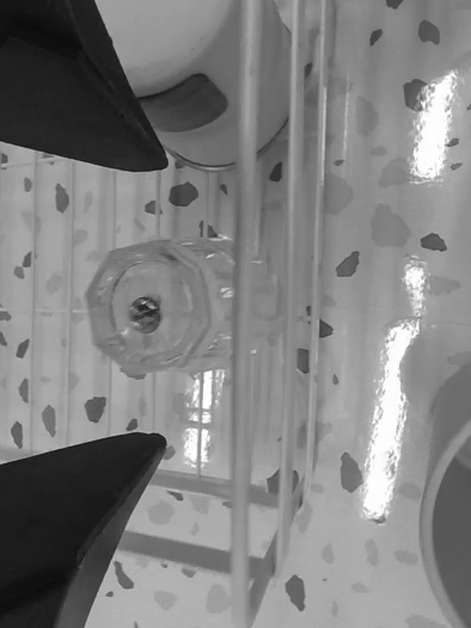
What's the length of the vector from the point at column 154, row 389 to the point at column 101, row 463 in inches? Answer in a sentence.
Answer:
As the crow flies, the point at column 154, row 389 to the point at column 101, row 463 is 6.8 in.
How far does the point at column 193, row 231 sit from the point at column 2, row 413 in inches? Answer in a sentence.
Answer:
As the crow flies, the point at column 2, row 413 to the point at column 193, row 231 is 7.6 in.
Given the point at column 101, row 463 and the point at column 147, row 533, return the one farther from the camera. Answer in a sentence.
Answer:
Of the point at column 101, row 463 and the point at column 147, row 533, the camera is farther from the point at column 147, row 533.
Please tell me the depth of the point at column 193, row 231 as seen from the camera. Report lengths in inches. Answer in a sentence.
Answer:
The camera depth at the point at column 193, row 231 is 11.0 in.
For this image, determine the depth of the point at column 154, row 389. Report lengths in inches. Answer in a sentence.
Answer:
Measured from the camera, the point at column 154, row 389 is 11.4 in away.
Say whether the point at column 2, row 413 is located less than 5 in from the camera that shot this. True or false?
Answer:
false
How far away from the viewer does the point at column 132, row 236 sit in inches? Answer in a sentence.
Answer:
From the lens, the point at column 132, row 236 is about 11.5 in away.
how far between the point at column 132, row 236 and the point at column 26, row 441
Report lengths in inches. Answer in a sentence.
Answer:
The real-world distance between the point at column 132, row 236 and the point at column 26, row 441 is approximately 6.4 in.
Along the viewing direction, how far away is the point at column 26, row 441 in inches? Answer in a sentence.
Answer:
The z-distance from the camera to the point at column 26, row 441 is 12.7 in.
